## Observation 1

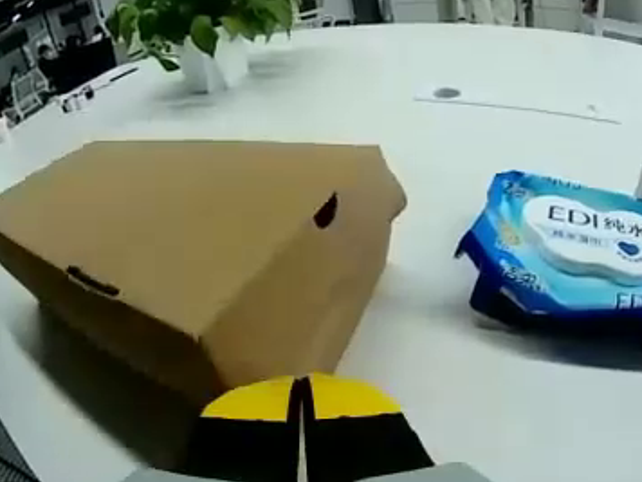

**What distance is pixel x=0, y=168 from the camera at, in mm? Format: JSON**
{"answer_mm": 708}

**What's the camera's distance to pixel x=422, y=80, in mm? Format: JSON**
{"answer_mm": 542}

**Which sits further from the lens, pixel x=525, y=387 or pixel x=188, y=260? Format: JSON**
{"answer": "pixel x=525, y=387"}

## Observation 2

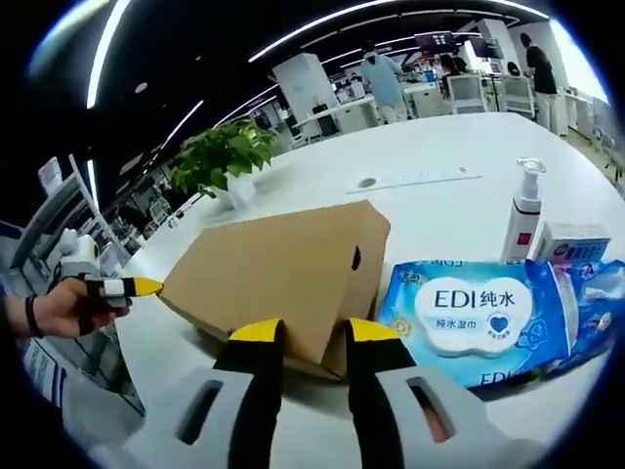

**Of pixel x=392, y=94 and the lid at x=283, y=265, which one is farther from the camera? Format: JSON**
{"answer": "pixel x=392, y=94"}

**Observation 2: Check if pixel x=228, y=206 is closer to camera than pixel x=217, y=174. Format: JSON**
{"answer": false}

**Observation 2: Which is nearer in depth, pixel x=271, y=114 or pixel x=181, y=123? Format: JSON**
{"answer": "pixel x=181, y=123"}

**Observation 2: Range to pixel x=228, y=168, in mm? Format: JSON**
{"answer_mm": 545}

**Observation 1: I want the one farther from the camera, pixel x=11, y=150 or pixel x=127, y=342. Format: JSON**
{"answer": "pixel x=11, y=150"}

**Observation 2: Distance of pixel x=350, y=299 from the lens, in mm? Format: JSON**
{"answer_mm": 125}

